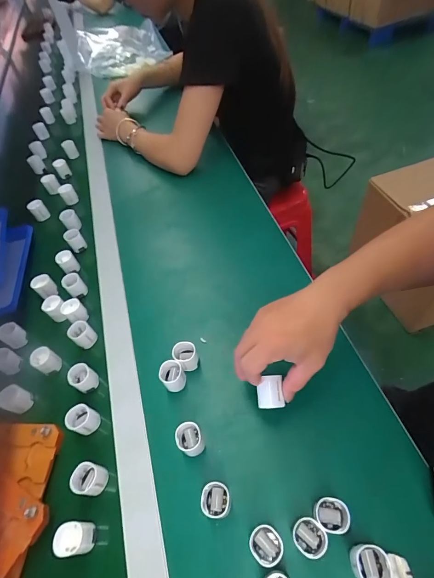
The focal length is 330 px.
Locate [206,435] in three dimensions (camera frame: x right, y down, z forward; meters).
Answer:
(-0.013, 0.180, 0.402)

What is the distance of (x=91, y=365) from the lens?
533mm

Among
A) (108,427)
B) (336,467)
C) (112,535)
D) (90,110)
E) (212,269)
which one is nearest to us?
(336,467)

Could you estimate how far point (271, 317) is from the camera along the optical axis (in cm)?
35.1

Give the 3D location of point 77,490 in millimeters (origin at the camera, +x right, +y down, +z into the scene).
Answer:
(-157, 226, 367)

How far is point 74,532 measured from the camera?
1.139 feet

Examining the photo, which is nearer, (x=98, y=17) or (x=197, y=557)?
(x=197, y=557)

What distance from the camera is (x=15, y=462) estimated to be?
1.339 feet

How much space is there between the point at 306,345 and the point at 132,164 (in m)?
0.617

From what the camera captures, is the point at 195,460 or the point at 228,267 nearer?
the point at 195,460

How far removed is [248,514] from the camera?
1.150 feet

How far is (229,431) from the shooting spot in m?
0.398

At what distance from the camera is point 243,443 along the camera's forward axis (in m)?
0.388

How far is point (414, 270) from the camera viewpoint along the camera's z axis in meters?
0.375

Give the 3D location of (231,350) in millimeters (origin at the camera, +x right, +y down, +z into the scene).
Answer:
(20, 87, 462)

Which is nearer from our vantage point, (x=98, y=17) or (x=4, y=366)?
(x=4, y=366)

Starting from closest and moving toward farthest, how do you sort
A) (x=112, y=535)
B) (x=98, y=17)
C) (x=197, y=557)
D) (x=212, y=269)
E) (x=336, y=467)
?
(x=197, y=557), (x=336, y=467), (x=112, y=535), (x=212, y=269), (x=98, y=17)

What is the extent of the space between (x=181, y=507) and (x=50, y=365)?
26.6 cm

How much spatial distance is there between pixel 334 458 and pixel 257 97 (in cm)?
77.5

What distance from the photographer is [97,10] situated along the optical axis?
4.936 ft

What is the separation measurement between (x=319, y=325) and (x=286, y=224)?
79.3cm

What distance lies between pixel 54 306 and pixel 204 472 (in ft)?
1.165

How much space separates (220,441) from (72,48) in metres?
1.298
